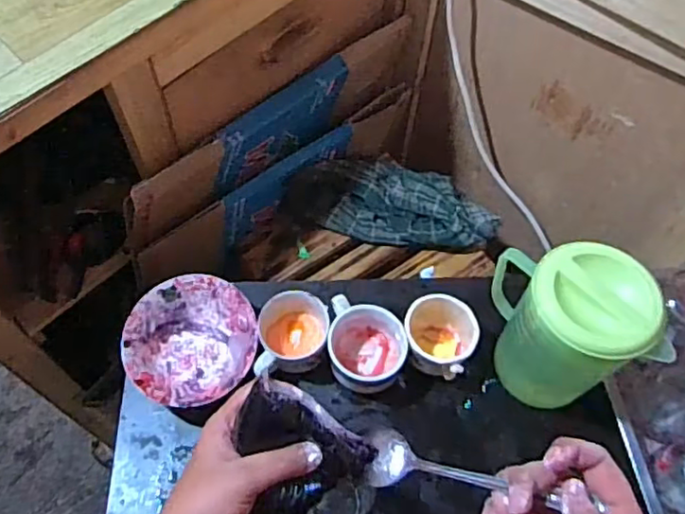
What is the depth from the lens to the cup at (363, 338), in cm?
69.2
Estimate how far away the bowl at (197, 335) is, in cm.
71.8
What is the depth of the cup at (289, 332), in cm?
70.8
